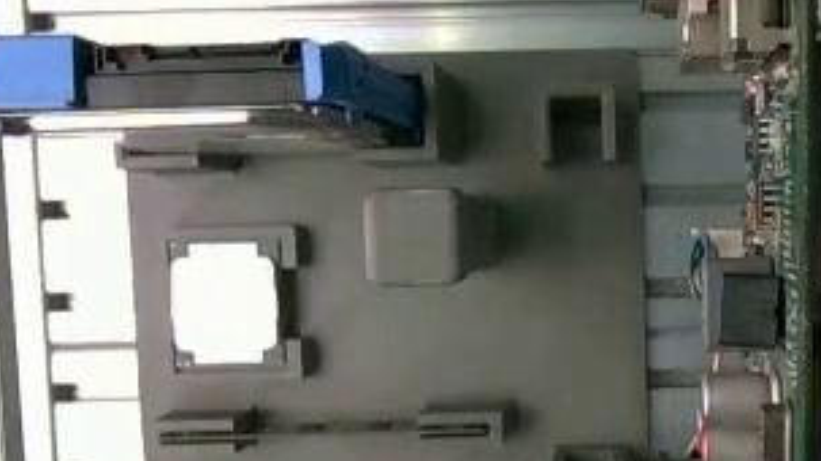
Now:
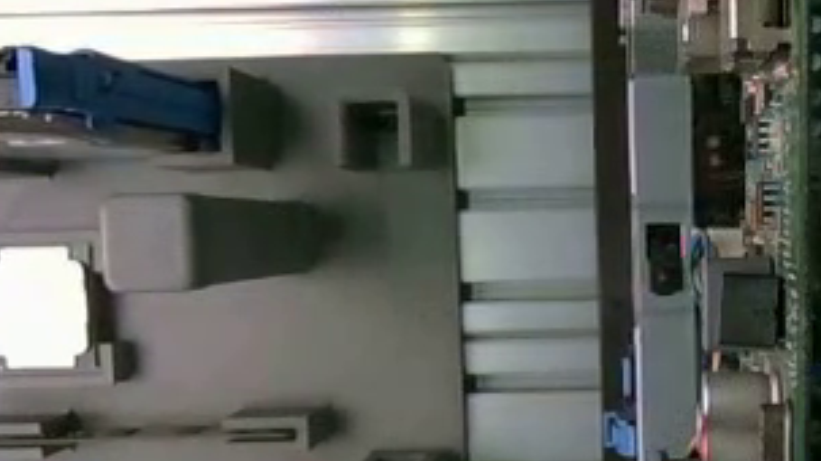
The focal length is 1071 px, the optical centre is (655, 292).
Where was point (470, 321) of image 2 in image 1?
[653, 317]
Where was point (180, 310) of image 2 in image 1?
[364, 306]
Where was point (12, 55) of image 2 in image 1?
[292, 48]
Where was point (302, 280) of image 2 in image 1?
[487, 276]
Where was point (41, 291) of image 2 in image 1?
[232, 287]
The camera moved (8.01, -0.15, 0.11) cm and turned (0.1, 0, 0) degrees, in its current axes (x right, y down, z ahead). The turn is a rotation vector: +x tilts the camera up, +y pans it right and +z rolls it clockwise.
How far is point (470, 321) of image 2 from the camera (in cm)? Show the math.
Match in image 1: (653, 317)
Lens distortion: small
Corrected for the turn = (653, 317) rotated by (-0.1, 0, 0) degrees = (653, 319)
Shift in x = 653 - 470 = 183 px
Pixels from centre = 653 - 655 = -2 px
Depth = (focal length × move right - pixels from centre × move ahead) / shift = (1071 × 8.01 - (-2) × 0.11) / 183 = (8578.71 - (-0.22)) / 183 = 8578.93 / 183 = 46.9 cm
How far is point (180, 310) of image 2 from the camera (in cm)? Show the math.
Match in image 1: (364, 306)
Lens distortion: small
Corrected for the turn = (364, 306) rotated by (-0.1, 0, 0) degrees = (364, 308)
Shift in x = 364 - 180 = 184 px
Pixels from centre = 364 - 655 = -291 px
Depth = (focal length × move right - pixels from centre × move ahead) / shift = (1071 × 8.01 - (-291) × 0.11) / 184 = (8578.71 - (-32.01)) / 184 = 8610.72 / 184 = 46.8 cm
